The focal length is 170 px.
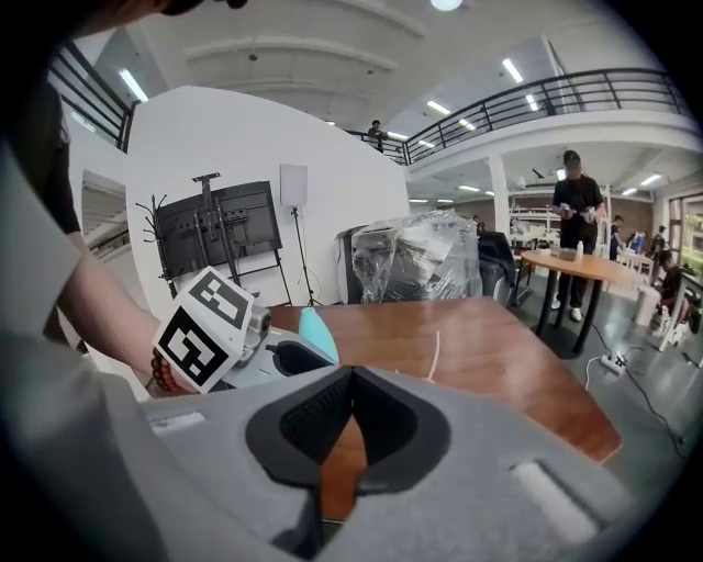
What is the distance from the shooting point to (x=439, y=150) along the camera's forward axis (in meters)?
3.027

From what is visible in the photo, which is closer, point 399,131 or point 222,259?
point 222,259

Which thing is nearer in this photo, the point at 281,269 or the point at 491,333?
the point at 491,333

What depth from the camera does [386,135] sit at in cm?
349.8

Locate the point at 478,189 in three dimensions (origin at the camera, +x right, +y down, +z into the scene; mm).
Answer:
(3775, -2809, 3927)

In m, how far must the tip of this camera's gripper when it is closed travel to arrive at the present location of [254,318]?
0.103

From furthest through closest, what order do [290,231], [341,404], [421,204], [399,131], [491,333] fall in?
1. [421,204]
2. [399,131]
3. [290,231]
4. [491,333]
5. [341,404]

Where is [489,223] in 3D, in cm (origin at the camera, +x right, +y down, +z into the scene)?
(410.5, -178.0, 403.4)

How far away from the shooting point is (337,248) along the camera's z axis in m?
1.763

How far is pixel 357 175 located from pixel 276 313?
2.039m

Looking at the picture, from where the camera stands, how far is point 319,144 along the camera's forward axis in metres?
1.632

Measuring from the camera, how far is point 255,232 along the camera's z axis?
53.46 inches

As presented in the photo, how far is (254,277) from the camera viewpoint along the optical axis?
4.932ft

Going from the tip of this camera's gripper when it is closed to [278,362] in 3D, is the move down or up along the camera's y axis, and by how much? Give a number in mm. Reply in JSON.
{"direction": "down", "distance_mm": 31}

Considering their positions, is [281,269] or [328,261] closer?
[281,269]

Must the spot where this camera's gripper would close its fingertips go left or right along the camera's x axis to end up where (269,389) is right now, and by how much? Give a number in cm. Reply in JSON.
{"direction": "left", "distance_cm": 3.2}

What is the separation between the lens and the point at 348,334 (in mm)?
465

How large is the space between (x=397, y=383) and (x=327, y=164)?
2.221 metres

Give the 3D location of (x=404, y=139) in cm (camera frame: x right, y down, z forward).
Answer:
(150.4, -416.0, 385.8)

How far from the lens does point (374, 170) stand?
2091 mm

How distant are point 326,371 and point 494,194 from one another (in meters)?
4.036

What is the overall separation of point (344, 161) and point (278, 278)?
163.7 cm

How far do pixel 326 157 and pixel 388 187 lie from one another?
100.9 cm

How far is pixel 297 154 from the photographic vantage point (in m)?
1.519

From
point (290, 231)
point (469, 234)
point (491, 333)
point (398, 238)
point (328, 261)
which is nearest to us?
point (491, 333)

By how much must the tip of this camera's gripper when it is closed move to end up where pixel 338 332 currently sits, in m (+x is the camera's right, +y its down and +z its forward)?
(-0.036, 0.096, 0.375)

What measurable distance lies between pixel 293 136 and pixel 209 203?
1194 millimetres
